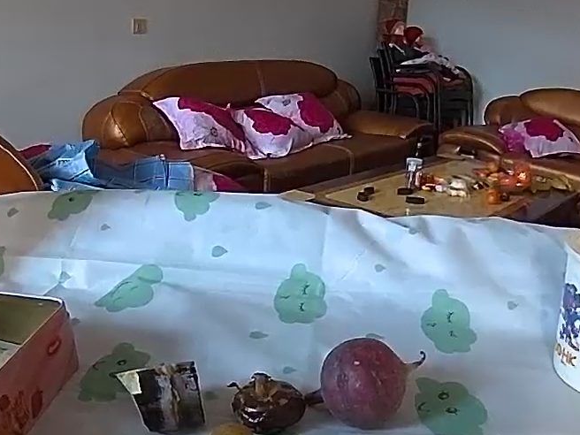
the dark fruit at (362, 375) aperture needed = 49 mm
